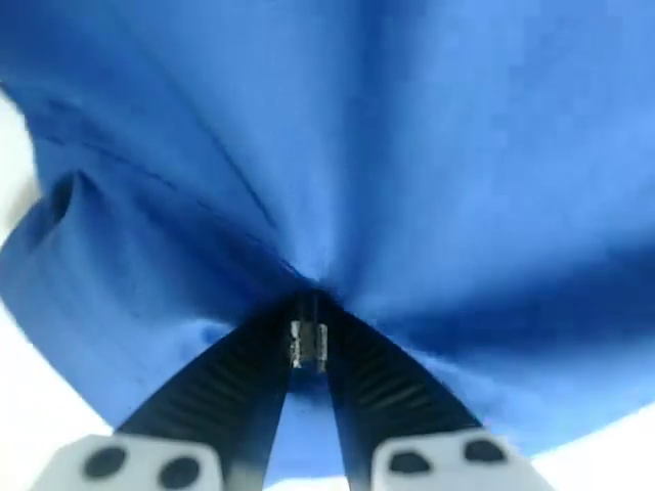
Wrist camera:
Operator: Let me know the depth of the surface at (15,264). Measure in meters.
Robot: 0.125
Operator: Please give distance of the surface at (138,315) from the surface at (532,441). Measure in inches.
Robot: 5.0
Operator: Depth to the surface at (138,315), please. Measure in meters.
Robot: 0.133
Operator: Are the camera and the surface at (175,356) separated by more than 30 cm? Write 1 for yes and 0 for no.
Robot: 0
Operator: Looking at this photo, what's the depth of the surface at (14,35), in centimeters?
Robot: 9.9
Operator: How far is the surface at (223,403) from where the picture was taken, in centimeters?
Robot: 9.0
